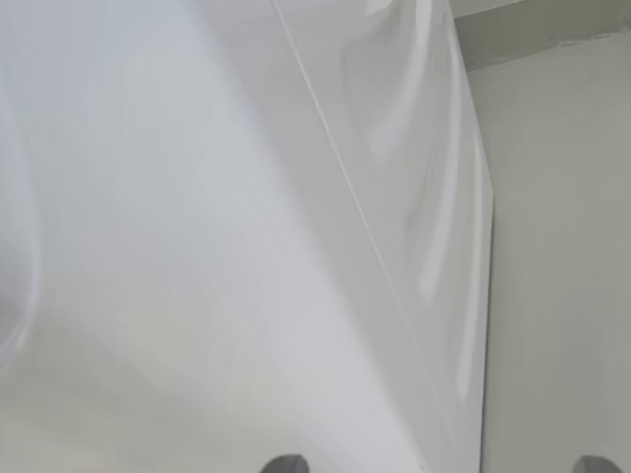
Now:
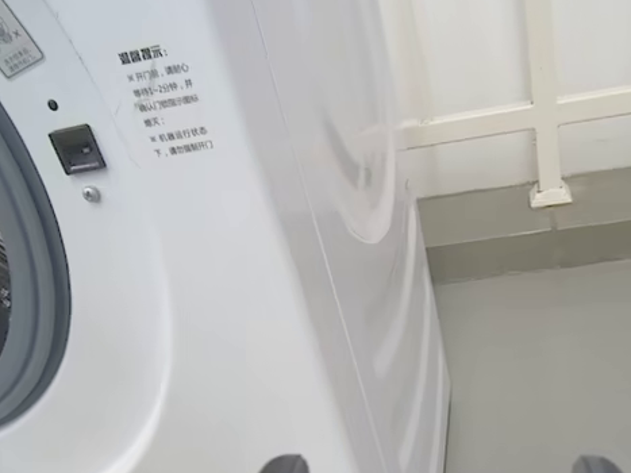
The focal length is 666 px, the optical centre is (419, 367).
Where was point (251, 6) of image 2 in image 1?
out of view
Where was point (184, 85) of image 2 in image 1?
out of view
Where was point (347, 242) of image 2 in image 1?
out of view
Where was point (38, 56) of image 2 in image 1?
out of view
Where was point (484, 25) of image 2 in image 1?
out of view
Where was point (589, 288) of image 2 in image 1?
out of view
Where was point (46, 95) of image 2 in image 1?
out of view
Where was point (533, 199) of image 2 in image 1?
out of view
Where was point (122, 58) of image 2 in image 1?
out of view
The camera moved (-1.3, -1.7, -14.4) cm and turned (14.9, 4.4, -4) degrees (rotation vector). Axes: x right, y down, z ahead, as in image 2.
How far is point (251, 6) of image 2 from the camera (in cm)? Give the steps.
Match in image 1: out of view, so can't triangulate
Depth: about 29.7 cm
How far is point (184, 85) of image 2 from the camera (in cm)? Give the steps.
Match in image 1: out of view, so can't triangulate
Depth: about 28.0 cm
